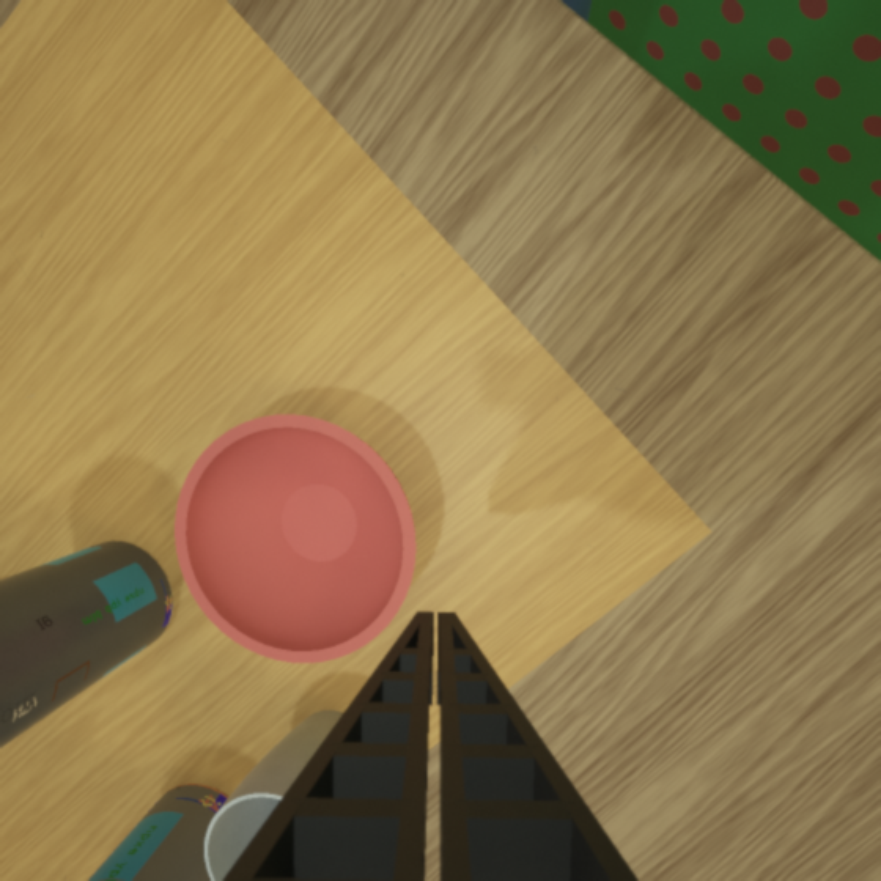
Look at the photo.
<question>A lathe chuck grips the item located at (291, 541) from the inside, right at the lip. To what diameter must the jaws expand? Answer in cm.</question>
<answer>9</answer>
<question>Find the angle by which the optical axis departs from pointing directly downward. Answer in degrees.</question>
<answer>10</answer>
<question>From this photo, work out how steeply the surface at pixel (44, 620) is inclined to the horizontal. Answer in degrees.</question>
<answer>90</answer>
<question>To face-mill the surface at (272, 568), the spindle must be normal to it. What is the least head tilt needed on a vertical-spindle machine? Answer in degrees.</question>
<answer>36</answer>
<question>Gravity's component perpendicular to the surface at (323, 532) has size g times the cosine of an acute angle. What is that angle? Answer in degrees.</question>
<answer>0</answer>
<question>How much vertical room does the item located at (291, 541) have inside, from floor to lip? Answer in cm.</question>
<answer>3</answer>
